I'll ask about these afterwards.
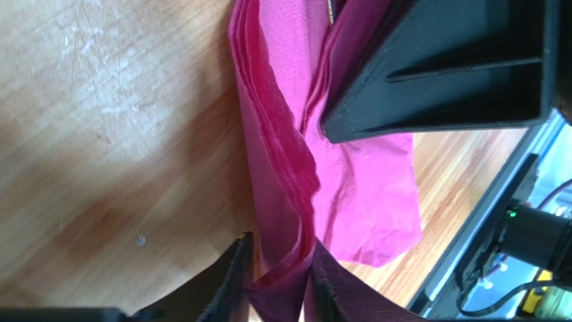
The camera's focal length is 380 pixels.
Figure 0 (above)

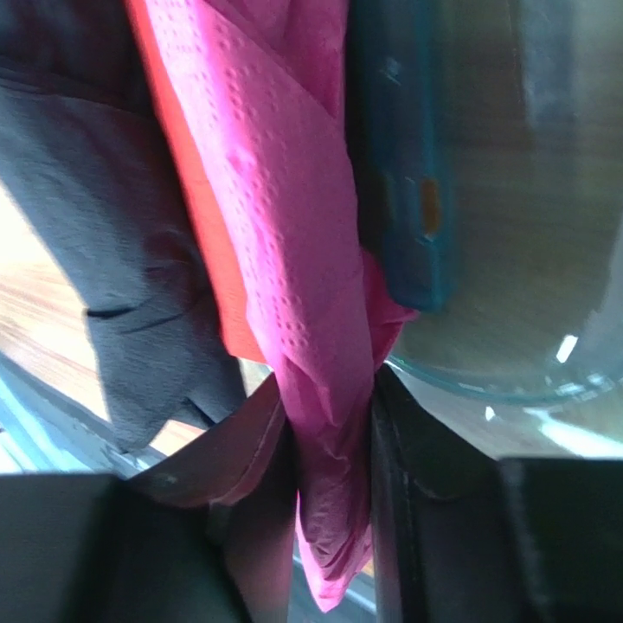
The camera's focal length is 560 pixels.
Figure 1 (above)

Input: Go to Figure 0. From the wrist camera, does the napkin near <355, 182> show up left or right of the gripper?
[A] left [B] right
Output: [B]
